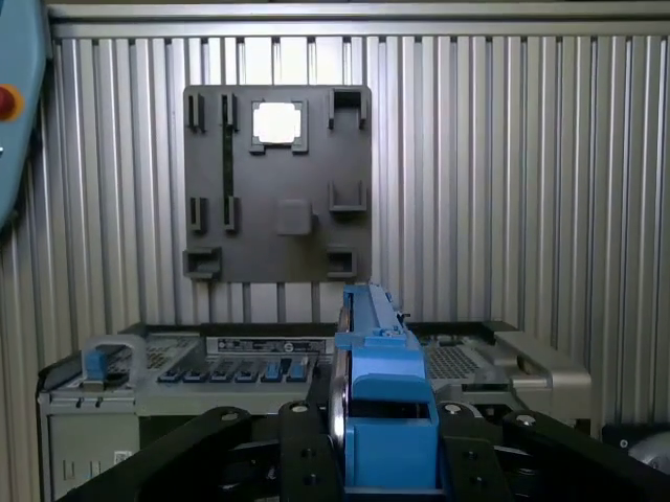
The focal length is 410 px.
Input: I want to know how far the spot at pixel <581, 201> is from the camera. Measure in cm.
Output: About 46.8 centimetres
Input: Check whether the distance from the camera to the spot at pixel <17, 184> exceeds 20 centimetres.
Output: Yes
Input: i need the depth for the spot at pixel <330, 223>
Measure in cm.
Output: About 45.8 centimetres
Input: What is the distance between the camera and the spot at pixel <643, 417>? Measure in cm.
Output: About 48.6 centimetres
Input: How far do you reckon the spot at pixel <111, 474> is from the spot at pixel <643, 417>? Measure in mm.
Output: About 600 millimetres
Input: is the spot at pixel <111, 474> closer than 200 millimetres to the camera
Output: Yes
